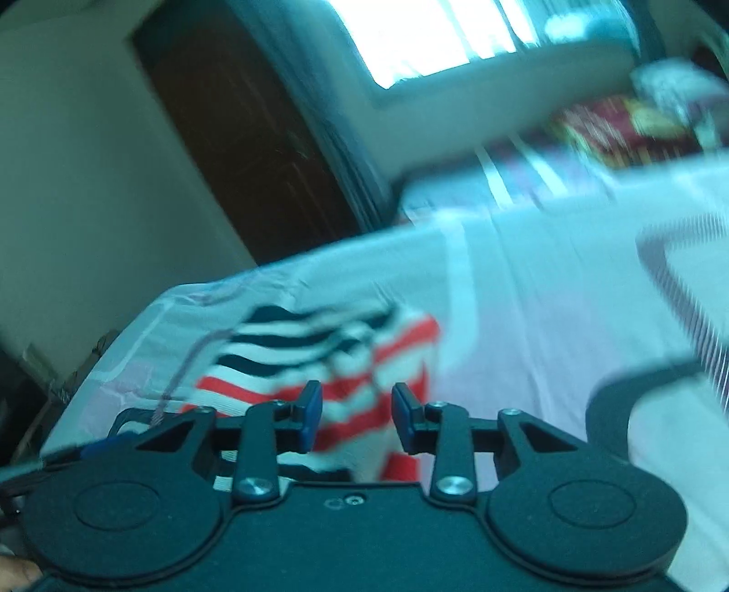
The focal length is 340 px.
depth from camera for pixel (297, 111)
160.8 centimeters or so.
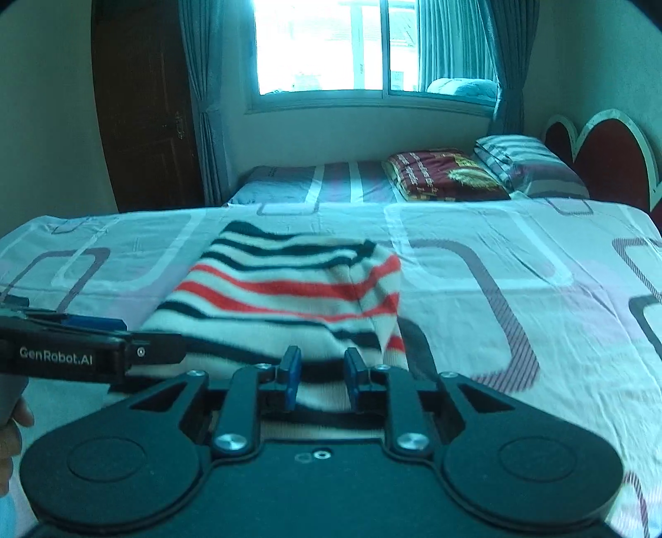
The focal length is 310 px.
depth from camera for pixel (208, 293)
26.1 centimeters or so.
